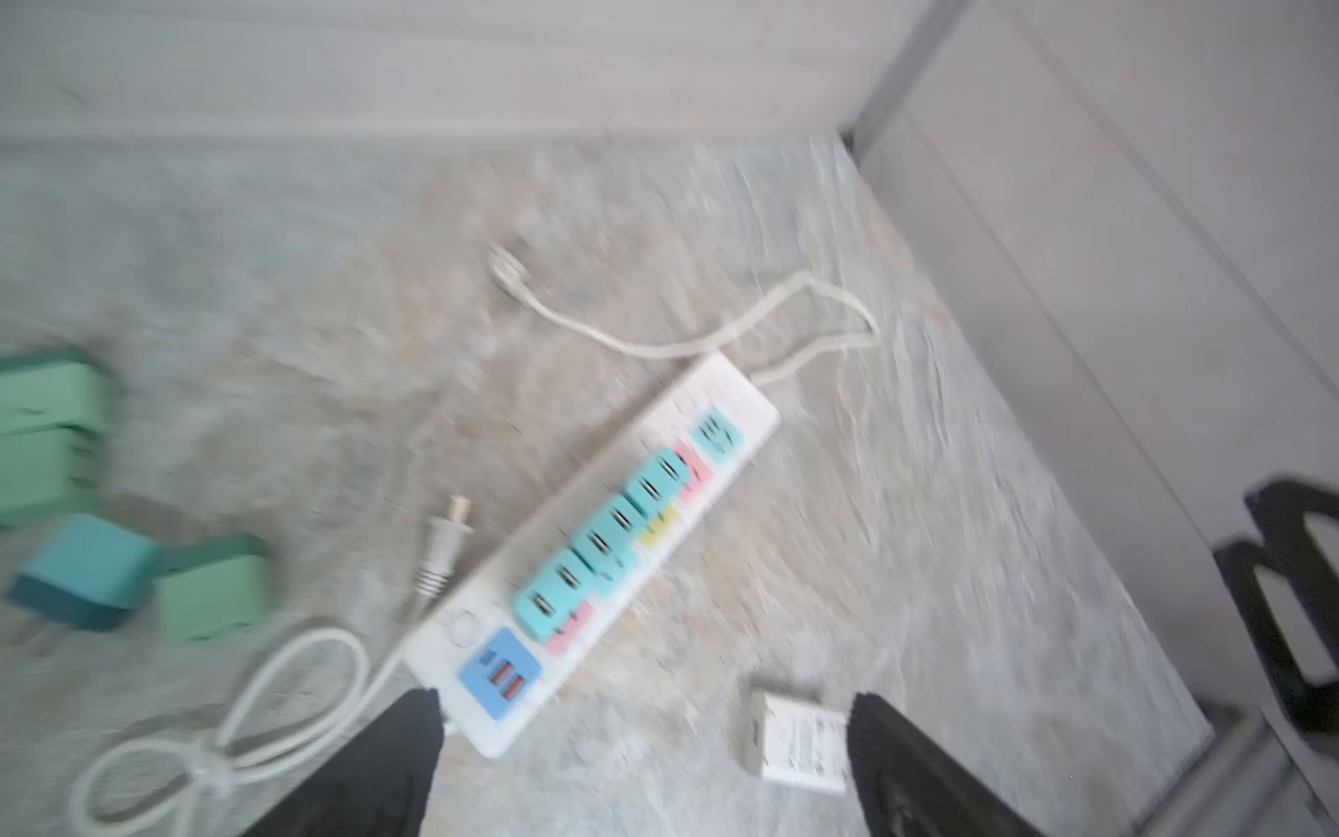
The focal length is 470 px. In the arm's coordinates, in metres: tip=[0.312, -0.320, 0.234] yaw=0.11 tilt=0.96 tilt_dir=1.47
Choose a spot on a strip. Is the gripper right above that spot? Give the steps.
Strip: pixel (724, 395)
Going straight down, the gripper lands at: (550, 693)
Offset right in the image ≈ 0.116 m
Offset up in the image ≈ 0.196 m
Image right, in the arm's axes = (cos(yaw), sin(yaw)) = (cos(0.11), sin(0.11)) = (0.994, 0.110)
Image up, in the arm's axes = (-sin(yaw), cos(yaw)) = (-0.110, 0.994)
Move = offset right × image right + offset up × image up = 0.116 × (0.994, 0.110) + 0.196 × (-0.110, 0.994) = (0.094, 0.208) m
New position = tip + move = (0.312, -0.320) + (0.094, 0.208) = (0.406, -0.112) m
Length of the move = √(0.094² + 0.208²) = 0.228 m
Lined up (within 0.02 m)? 0.228 ≥ 0.02, so no
